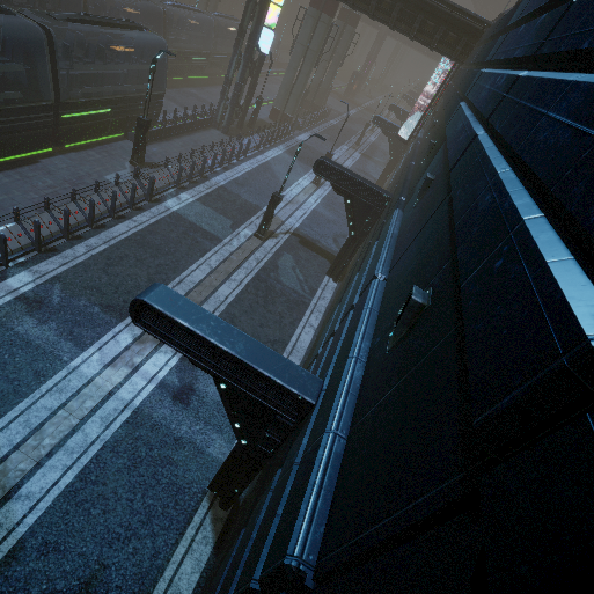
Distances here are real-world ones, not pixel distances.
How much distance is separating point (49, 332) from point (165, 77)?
1829cm

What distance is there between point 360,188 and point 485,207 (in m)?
13.0

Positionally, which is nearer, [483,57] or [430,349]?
[430,349]

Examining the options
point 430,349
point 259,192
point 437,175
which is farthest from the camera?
point 259,192

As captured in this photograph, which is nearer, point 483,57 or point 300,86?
point 483,57

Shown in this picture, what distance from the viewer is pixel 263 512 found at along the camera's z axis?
5.45 m

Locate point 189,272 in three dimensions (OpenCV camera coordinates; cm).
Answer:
(-437, -97, 1471)

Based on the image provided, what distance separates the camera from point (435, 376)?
10.5 ft

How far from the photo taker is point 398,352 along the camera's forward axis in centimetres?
446

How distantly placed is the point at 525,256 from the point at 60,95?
19724mm

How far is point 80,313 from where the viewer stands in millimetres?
11175

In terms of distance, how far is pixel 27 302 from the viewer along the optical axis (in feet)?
34.9

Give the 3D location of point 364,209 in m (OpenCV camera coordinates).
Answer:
(2.90, -3.85, 16.53)

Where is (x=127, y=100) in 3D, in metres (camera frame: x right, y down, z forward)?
(-9.27, -10.73, 19.78)

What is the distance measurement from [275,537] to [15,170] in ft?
57.5

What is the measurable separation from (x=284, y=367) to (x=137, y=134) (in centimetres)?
1668

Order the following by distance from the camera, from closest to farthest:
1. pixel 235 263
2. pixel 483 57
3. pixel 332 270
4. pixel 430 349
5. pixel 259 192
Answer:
pixel 430 349 < pixel 483 57 < pixel 235 263 < pixel 332 270 < pixel 259 192

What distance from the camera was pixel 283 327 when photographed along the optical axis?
14.7 m

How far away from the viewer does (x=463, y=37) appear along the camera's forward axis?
20534 millimetres

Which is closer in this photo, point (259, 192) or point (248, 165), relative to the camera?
point (259, 192)

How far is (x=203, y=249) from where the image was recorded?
638 inches

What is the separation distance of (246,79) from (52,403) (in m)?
24.9

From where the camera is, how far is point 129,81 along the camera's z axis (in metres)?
22.7
